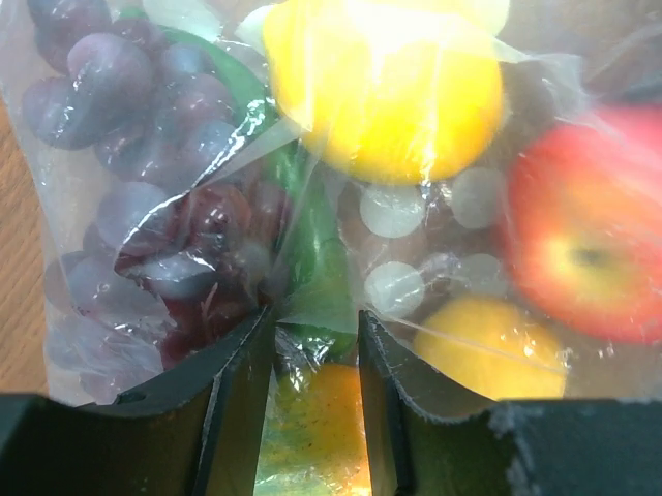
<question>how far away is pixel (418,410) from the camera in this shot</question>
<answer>Around 6.2cm.</answer>
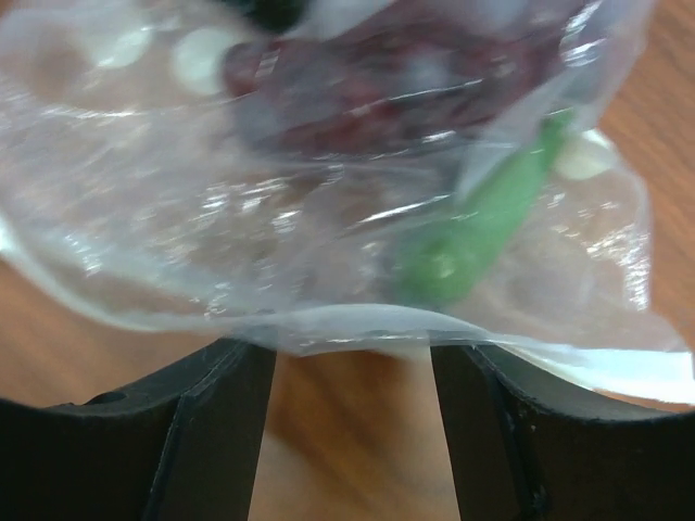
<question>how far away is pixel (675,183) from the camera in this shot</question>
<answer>Around 18.5cm.</answer>
